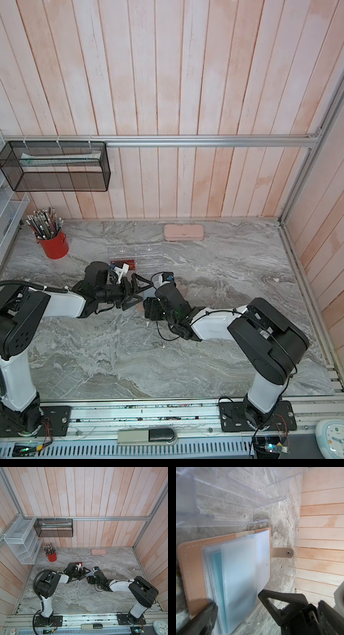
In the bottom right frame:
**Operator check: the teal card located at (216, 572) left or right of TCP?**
left

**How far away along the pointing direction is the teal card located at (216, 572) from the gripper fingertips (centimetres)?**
about 1.2 centimetres

